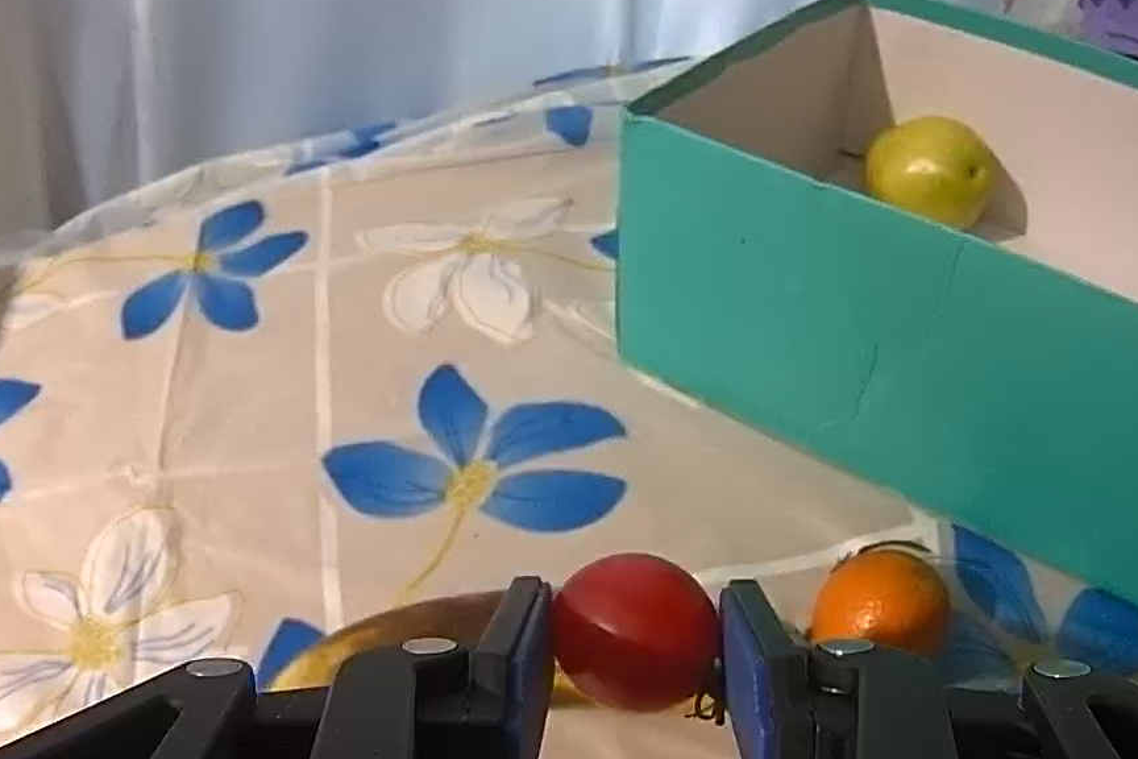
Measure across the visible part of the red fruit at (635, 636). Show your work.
Physical size ≈ 2.3 cm
Edge pixels: (635, 554), (635, 709)
Apparent size = 709 − 554 = 155 px
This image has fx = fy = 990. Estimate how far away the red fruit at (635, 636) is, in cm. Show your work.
Depth = focal length × physical size ÷ apparent size = 990 × 2.3 ÷ 155 = 14.7 cm
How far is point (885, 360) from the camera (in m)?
0.318
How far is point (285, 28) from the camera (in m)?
0.539
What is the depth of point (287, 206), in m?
0.497
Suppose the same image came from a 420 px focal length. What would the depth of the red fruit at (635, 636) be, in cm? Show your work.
Depth = focal length × physical size ÷ apparent size = 420 × 2.3 ÷ 155 = 6.2 cm
